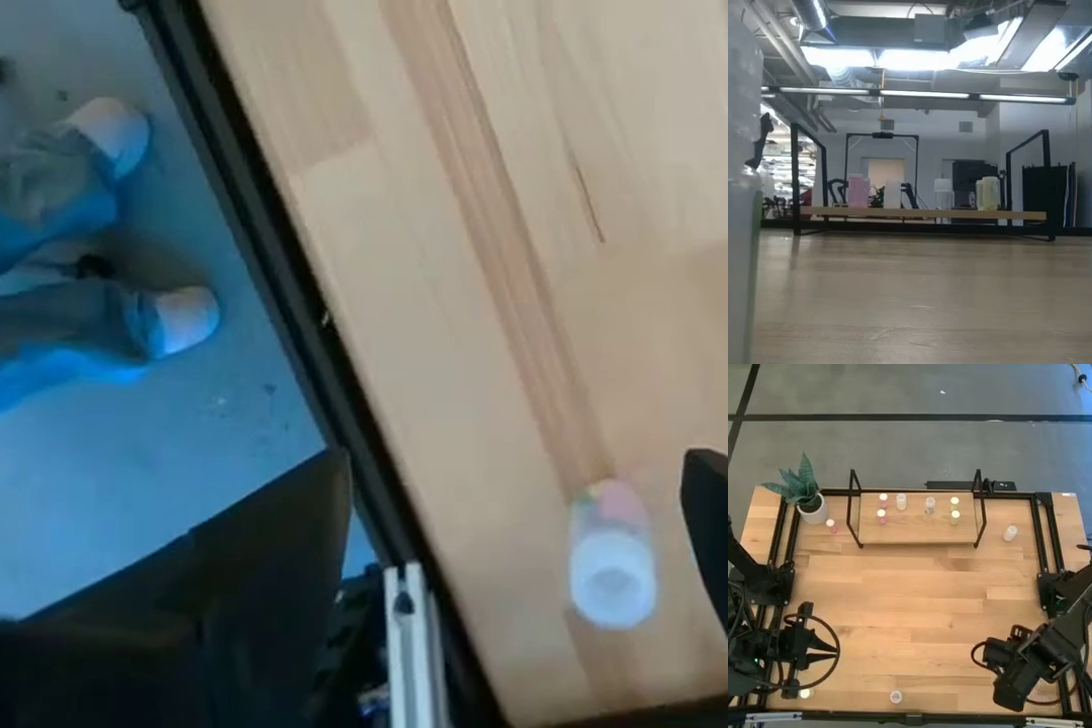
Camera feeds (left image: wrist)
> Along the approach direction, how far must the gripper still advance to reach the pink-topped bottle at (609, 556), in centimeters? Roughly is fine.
About 11cm.
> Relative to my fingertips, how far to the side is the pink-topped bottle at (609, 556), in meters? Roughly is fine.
It's 0.04m to the right.
